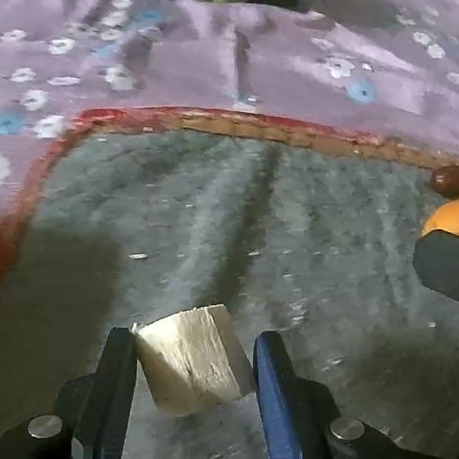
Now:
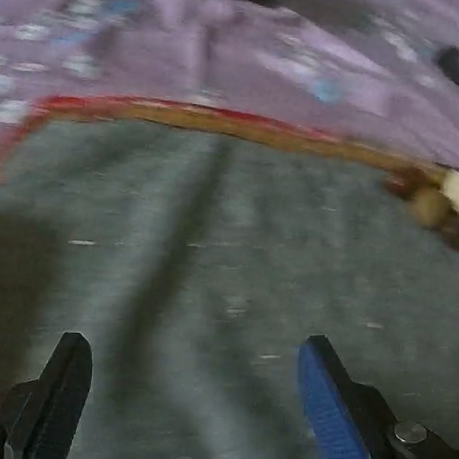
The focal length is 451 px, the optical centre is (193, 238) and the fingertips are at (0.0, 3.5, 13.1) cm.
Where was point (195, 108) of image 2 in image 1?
[237, 115]
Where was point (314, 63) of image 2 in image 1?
[346, 64]
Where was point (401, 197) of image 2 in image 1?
[447, 195]
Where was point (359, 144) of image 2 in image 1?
[400, 144]
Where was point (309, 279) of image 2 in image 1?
[367, 283]
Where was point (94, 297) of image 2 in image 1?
[154, 312]
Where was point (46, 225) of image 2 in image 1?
[98, 241]
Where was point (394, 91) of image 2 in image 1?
[427, 89]
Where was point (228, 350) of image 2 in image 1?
[294, 358]
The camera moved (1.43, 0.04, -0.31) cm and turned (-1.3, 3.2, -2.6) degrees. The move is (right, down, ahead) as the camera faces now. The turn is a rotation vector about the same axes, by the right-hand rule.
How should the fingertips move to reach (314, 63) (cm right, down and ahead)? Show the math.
In image 1: (346, 64)
Lens distortion: too large to triangulate
Depth by eye ≈ 31.4 cm
Right of the camera ≈ 9.1 cm
Down from the camera ≈ -13.3 cm
From the fingertips = (right, down, depth) - fingertips = (9.1, -13.3, 31.4) - (0.0, 3.5, 13.1) = (9.1, -16.8, 18.3) cm
Between the fingers? no
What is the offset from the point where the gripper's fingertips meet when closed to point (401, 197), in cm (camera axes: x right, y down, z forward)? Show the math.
In image 1: (447, 195)
Lens distortion: too large to triangulate
Depth by eye ≈ 24.8 cm
Right of the camera ≈ 12.4 cm
Down from the camera ≈ -2.5 cm
From the fingertips = (right, down, depth) - fingertips = (12.4, -2.5, 24.8) - (0.0, 3.5, 13.1) = (12.4, -6.0, 11.7) cm
Between the fingers? no
